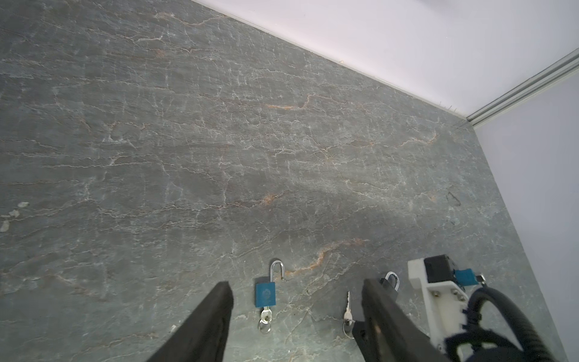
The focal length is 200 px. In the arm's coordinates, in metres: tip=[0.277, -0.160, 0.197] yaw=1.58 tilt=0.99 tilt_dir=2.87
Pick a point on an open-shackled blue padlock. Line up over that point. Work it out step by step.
Open-shackled blue padlock: pixel (266, 294)
Spot straight below the gripper: (231, 292)
Error right in the image ≈ 0.041 m
Error up in the image ≈ -0.002 m
Image right, in the arm's axes = (cos(yaw), sin(yaw)) = (cos(1.58), sin(1.58)) = (-0.009, 1.000)
Image up, in the arm's axes = (-sin(yaw), cos(yaw)) = (-1.000, -0.009)
Move = error right × image right + error up × image up = 0.041 × (-0.009, 1.000) + (-0.002) × (-1.000, -0.009) = (0.002, 0.041) m
Target = tip + move = (0.277, -0.160) + (0.002, 0.041) = (0.279, -0.119) m
Distance to move = √(0.002² + 0.041²) = 0.041 m
Lined up before moving (within 0.02 m)? 0.041 ≥ 0.02, so no
